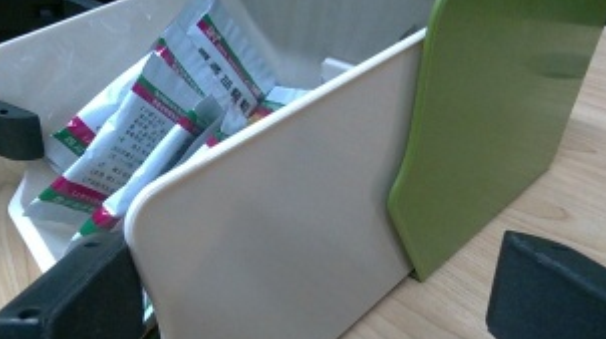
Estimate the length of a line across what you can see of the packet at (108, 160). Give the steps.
Real size ≈ 7.9 cm
Opposite edges: (61, 222), (176, 75)
Size in pixels = √((176 - 61)² + (222 - 75)²) = 187 px
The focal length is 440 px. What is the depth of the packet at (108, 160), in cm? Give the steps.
Depth = focal length × real size / size in pixels = 440 × 7.9 / 187 = 18.6 cm
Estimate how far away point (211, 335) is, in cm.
11.4
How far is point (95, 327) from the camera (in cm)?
7.2
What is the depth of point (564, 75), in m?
0.190
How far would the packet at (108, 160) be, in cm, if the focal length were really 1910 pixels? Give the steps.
Depth = focal length × real size / size in pixels = 1910 × 7.9 / 187 = 80.7 cm
